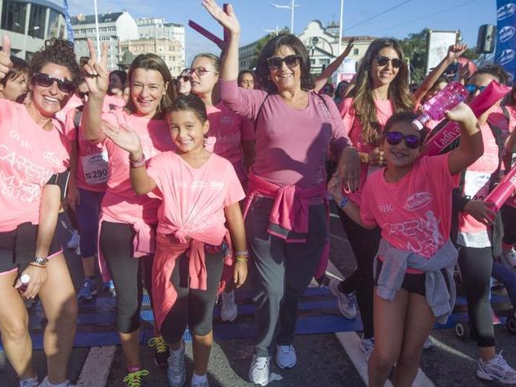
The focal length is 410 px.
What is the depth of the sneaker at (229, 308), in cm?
348.8
